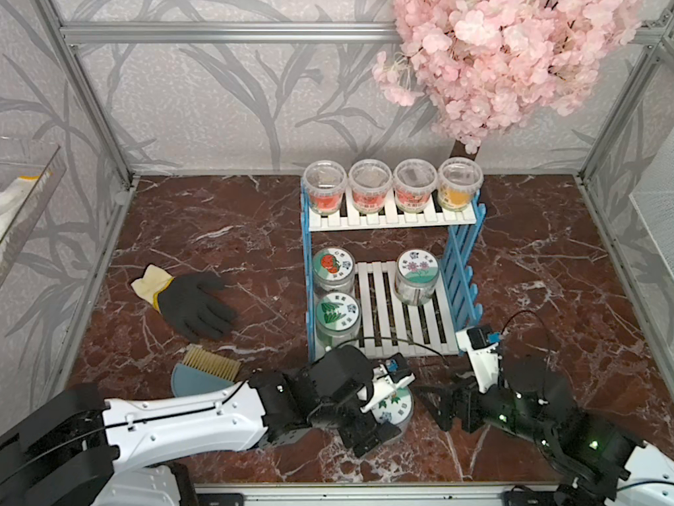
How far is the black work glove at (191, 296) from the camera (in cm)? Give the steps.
Edges: (169, 319), (213, 272)
True size ~ 13.2 cm
Size in pixels = sqrt((213 - 169)**2 + (319 - 272)**2) = 64 px
Focal length ~ 490 px
Distance from the camera = focal length * true size / size in pixels = 490 * 13.2 / 64 = 101.1 cm
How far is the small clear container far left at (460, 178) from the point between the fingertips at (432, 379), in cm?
33.0
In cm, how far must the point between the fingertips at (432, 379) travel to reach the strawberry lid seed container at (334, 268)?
27.0
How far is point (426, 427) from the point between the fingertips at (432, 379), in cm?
11.0
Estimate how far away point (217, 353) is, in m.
0.926
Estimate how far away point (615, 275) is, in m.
1.047
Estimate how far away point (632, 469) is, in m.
0.557
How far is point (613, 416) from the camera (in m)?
0.859
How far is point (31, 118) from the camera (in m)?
0.910
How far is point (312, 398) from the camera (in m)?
0.611
